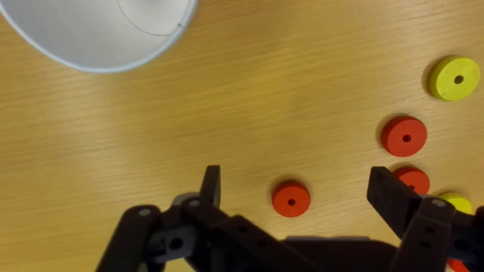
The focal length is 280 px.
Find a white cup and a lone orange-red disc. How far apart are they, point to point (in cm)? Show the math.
White cup: at (94, 57), depth ≈ 13.6 cm
Lone orange-red disc: at (291, 200), depth ≈ 27.1 cm
Difference across the image ≈ 15.6 cm
Depth difference = 27.1 - 13.6 = 13.5 cm
Total distance = sqrt(difference across the image^2 + depth difference^2) = sqrt(15.6^2 + 13.5^2) = 20.6 cm
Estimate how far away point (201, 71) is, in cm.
23.1
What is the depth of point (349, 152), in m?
0.261
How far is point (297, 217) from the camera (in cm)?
28.7
